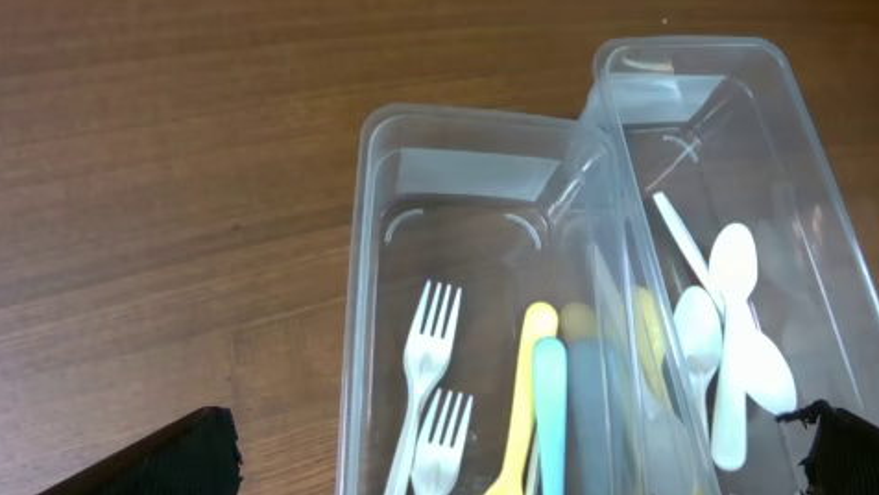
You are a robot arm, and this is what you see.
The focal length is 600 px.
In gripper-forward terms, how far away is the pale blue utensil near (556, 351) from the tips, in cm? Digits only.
21.8
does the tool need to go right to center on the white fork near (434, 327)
no
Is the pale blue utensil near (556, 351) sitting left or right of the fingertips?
right
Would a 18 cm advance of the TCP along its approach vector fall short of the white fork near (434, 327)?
yes
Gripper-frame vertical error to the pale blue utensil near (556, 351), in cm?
down: 15.3
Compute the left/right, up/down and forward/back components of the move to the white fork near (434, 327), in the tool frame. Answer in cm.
left: 5.6, then down: 14.3, then forward: 22.7
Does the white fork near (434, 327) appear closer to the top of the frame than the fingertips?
yes
